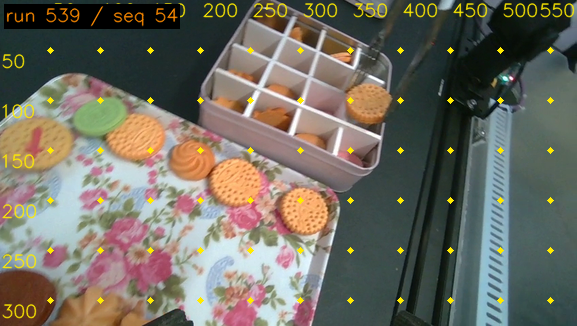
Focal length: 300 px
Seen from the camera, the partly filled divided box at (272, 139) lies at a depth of 27.6 cm.
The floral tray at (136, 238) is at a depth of 24.0 cm.
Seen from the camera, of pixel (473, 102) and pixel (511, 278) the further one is pixel (473, 102).
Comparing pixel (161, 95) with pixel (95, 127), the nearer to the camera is pixel (95, 127).
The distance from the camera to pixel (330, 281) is 27.7 cm.
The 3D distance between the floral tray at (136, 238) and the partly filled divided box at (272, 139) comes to 14.2 cm.
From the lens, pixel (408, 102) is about 43.5 cm away.
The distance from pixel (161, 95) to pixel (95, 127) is 7.7 cm.
